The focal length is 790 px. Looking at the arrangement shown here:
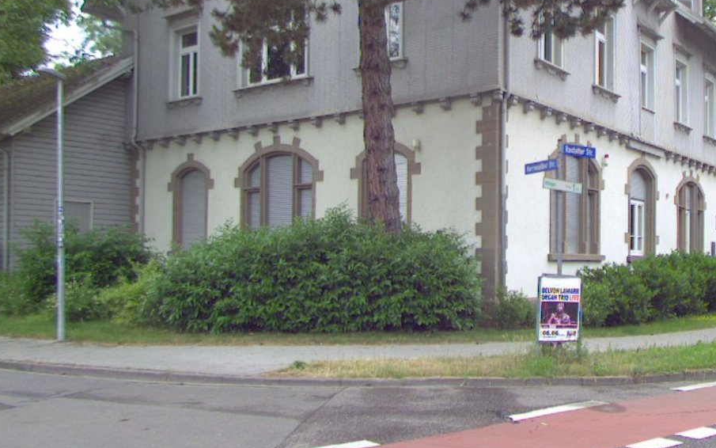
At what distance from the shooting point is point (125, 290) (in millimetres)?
15402

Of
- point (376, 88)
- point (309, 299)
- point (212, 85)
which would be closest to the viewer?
point (309, 299)

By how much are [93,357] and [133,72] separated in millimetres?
14180

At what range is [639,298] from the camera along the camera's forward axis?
15973mm

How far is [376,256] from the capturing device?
13719mm

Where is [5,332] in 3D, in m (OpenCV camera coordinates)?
(-6.58, 1.99, 15.50)

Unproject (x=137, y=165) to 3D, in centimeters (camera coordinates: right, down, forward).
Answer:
(-657, -167, 2462)

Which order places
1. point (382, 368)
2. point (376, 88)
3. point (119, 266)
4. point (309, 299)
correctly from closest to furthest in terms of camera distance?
point (382, 368) → point (309, 299) → point (376, 88) → point (119, 266)

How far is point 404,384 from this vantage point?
9.73m

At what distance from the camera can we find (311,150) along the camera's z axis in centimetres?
1967

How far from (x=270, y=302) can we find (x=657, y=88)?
577 inches

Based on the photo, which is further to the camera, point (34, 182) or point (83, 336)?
point (34, 182)

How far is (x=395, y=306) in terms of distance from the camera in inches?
529

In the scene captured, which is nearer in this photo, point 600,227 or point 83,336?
point 83,336

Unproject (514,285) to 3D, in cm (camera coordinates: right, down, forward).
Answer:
(338, 126, 1656)

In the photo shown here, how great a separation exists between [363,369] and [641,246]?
50.3 feet

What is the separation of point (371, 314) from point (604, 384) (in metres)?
5.29

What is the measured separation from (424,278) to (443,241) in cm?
179

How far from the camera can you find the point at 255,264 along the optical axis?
13.6 metres

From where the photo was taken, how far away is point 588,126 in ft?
63.1

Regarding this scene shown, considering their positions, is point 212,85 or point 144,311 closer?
point 144,311

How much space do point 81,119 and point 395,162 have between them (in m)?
10.6

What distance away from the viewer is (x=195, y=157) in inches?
897
